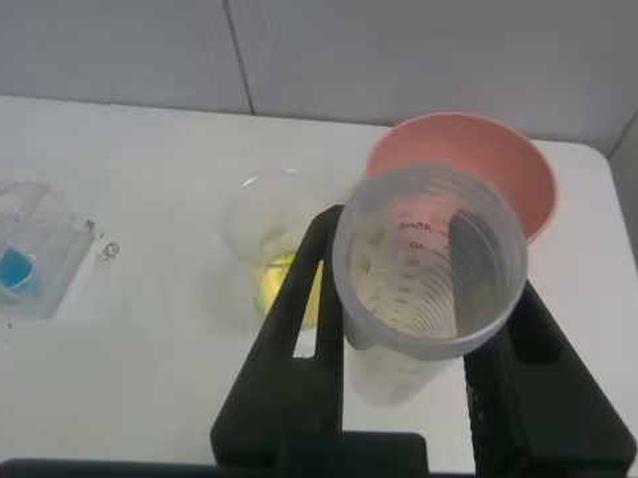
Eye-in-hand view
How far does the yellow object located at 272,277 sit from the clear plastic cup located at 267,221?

The distance is about 63mm.

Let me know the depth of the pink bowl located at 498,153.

380mm from the camera.

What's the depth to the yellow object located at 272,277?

The depth is 365mm.

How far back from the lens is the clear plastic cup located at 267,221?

Approximately 402mm.

